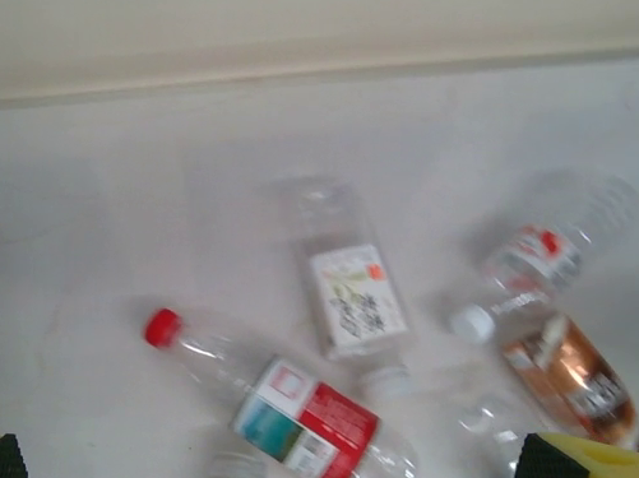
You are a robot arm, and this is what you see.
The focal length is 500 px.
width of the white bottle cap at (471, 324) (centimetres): 3
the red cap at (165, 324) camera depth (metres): 0.40
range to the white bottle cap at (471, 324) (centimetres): 41
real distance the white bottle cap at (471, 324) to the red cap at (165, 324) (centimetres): 25
